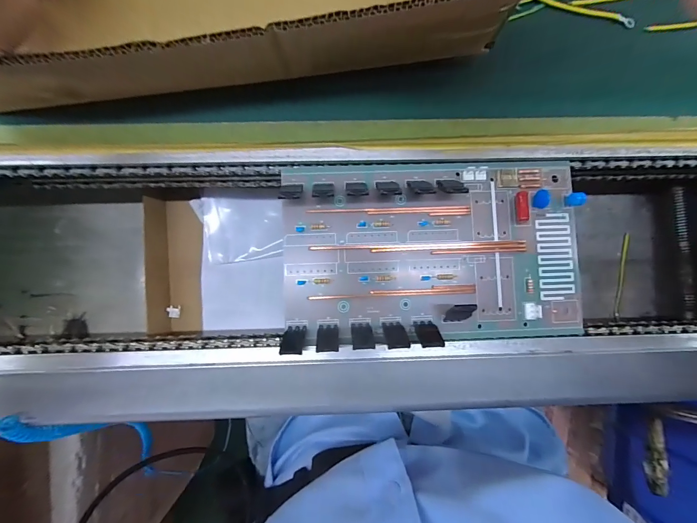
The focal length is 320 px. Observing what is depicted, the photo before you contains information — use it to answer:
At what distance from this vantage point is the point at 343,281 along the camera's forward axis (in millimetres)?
241

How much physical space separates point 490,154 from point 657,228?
0.26 m

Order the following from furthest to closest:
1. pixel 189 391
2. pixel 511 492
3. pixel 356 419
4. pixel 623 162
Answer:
pixel 356 419, pixel 623 162, pixel 189 391, pixel 511 492

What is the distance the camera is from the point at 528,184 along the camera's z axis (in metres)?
0.25

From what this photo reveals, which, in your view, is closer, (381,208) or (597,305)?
(381,208)

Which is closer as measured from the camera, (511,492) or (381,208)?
(511,492)

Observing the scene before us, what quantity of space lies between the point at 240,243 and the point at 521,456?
355 millimetres

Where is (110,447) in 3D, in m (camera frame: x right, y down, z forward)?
(-0.368, 0.287, 0.502)

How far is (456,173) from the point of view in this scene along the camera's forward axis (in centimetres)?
25.0

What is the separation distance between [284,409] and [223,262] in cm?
15.6

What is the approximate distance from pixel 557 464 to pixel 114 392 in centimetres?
42.1

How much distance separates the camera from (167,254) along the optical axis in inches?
13.06

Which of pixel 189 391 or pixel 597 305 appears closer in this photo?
pixel 189 391

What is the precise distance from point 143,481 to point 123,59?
2.302 feet

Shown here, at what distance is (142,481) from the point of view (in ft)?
1.93

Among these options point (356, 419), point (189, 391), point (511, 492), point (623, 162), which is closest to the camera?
point (511, 492)

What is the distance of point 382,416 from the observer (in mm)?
334

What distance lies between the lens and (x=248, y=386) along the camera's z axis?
228mm

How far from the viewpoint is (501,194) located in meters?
0.25

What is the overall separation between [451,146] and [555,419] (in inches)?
26.37

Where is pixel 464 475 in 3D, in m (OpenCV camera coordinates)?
(0.073, 0.135, 0.206)

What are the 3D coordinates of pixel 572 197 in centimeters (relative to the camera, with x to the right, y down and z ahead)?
(16.9, -4.9, 24.6)

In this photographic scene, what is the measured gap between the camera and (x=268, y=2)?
0.21 metres
